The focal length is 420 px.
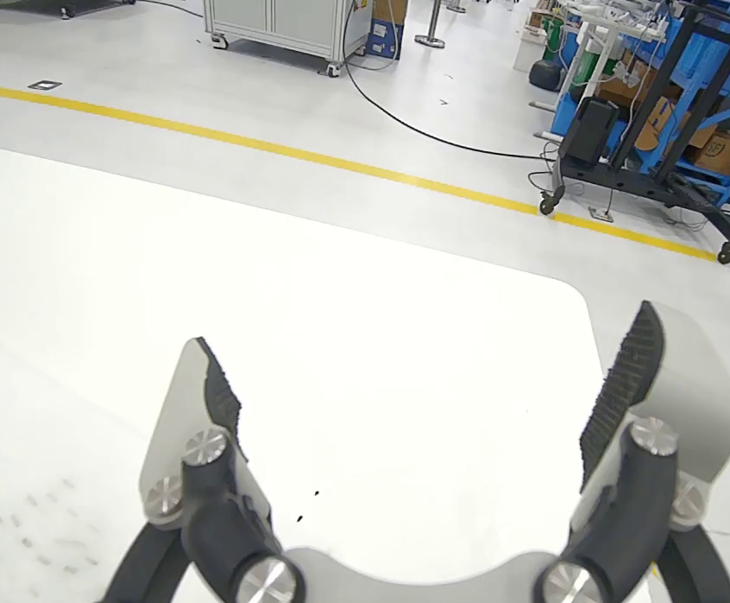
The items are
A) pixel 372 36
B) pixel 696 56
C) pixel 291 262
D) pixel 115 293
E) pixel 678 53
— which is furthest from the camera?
pixel 372 36

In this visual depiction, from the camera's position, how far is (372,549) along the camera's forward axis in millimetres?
229

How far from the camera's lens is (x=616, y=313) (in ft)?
4.794

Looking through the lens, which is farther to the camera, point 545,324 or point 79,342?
point 545,324

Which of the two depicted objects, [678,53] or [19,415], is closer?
[19,415]

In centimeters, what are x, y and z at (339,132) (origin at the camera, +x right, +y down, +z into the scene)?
(-12.2, -92.4, 227.1)

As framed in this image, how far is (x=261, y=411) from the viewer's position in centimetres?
28.4

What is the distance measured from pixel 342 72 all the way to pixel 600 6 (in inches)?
67.13

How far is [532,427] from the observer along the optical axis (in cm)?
29.5

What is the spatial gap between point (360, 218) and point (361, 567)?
156.6 centimetres

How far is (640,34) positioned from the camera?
6.912 ft

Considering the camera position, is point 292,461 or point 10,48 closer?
point 292,461

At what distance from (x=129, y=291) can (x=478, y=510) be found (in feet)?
1.020

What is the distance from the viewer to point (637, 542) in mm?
60

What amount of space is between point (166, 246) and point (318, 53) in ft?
9.827

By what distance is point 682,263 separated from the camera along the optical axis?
1.751 meters

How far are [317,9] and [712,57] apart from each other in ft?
7.532

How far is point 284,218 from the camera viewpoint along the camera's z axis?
0.440 meters

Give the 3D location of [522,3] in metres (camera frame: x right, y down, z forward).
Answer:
(2.326, -4.414, 5.801)

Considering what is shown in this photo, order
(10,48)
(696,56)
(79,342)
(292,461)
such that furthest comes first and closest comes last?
(10,48), (696,56), (79,342), (292,461)

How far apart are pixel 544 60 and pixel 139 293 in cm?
479.5

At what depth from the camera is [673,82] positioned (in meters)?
2.251

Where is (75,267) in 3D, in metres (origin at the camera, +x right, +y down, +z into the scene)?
(-0.240, -0.029, 0.359)
